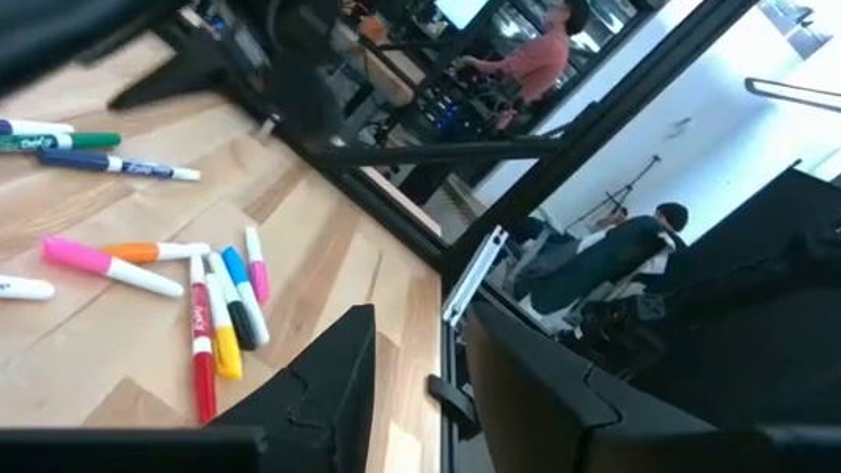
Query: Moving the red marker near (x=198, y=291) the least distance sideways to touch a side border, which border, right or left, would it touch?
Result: Left
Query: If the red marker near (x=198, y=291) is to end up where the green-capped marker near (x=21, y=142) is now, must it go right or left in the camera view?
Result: Left
